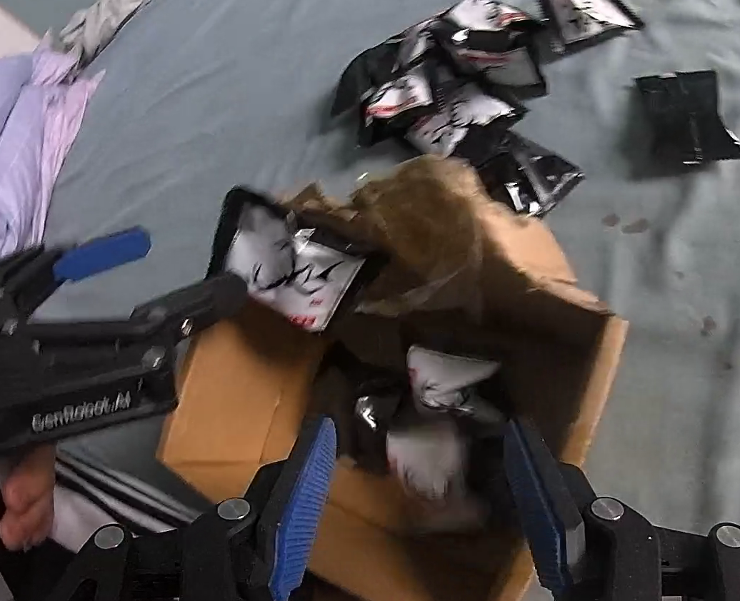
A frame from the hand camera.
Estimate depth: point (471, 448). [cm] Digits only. 16.2
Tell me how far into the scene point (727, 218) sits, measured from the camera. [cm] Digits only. 17.4
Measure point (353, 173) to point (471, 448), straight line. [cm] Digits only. 20.5
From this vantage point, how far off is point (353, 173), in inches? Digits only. 11.7
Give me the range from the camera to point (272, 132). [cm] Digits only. 36.5
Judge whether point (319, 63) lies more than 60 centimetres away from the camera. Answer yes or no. no
